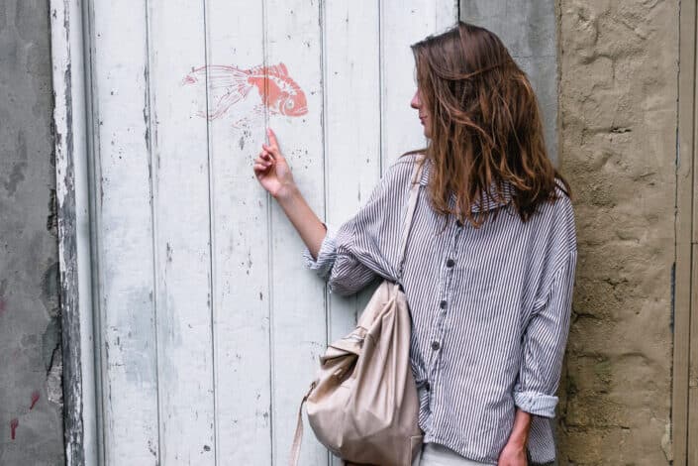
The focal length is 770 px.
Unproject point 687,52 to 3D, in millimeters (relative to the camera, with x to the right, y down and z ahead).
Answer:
(902, -481, 2055)

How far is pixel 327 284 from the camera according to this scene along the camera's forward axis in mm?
2293

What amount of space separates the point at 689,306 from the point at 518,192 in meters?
0.65

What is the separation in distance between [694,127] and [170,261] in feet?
5.07

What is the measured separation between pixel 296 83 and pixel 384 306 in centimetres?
74

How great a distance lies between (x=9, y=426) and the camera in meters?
2.41

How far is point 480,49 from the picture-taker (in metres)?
1.84

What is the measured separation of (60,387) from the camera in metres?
2.39

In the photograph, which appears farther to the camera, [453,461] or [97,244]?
[97,244]

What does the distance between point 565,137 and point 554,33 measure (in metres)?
0.28

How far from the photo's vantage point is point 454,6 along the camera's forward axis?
83.1 inches

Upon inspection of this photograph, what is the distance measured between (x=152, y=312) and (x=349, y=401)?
839 millimetres

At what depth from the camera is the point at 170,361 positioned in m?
2.38

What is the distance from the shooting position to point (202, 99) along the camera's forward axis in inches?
90.6

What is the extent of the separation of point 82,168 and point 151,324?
0.52 meters

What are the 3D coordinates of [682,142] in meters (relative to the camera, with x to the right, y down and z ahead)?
(0.90, -0.24, 2.08)

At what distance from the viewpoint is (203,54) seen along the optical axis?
7.51ft

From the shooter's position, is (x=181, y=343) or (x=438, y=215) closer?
(x=438, y=215)

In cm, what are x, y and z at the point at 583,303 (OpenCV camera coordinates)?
(66, 20, 217)

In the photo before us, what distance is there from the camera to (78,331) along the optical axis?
92.9 inches

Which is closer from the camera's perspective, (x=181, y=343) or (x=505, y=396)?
(x=505, y=396)
